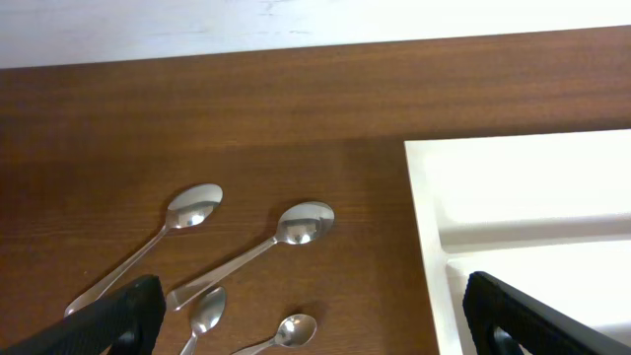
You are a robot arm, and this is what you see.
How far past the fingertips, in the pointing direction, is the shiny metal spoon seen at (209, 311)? 14.7 centimeters
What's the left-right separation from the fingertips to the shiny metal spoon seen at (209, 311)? Left 10.2 centimeters
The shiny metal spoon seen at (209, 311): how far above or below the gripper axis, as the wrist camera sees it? Down 17.7 centimeters
